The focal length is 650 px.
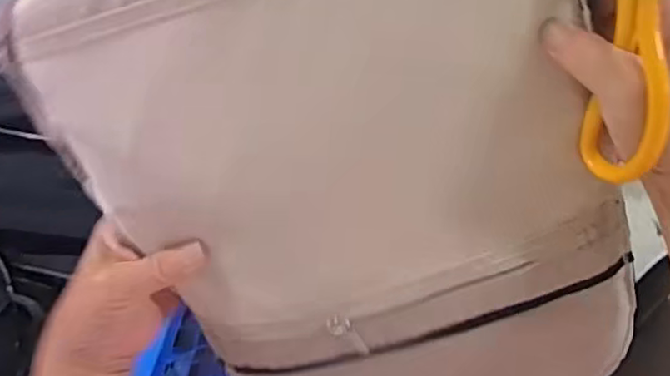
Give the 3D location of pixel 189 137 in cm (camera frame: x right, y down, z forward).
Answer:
(-7.1, -2.7, 35.3)

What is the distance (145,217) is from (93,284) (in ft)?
0.15

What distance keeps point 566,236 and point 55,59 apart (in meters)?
0.28

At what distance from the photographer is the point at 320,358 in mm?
427

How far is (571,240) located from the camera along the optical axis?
376mm

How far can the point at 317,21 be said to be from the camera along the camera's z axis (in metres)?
0.31

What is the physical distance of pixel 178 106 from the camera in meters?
0.34

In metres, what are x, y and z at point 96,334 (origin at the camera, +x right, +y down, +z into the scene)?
(-0.125, 0.078, 0.400)

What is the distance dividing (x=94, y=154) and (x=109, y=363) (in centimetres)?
12.9

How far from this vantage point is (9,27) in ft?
1.13

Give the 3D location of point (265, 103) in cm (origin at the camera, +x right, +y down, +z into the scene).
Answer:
(-3.2, -4.3, 33.3)

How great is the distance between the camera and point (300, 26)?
31.3 centimetres

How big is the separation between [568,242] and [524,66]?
0.397ft

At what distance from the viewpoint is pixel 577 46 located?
29.3 centimetres

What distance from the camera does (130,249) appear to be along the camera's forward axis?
41.2cm

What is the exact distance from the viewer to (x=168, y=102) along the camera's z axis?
1.123 feet
